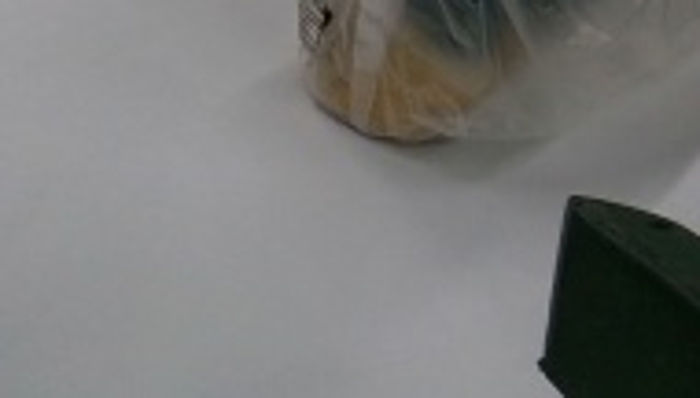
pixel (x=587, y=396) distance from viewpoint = 10.0cm
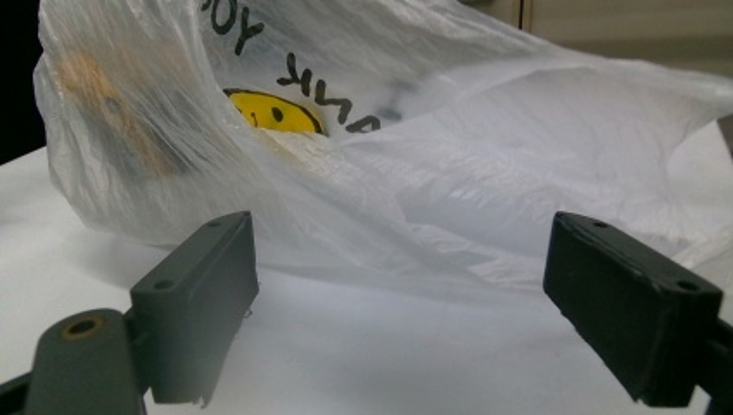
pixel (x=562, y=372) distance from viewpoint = 16.2cm
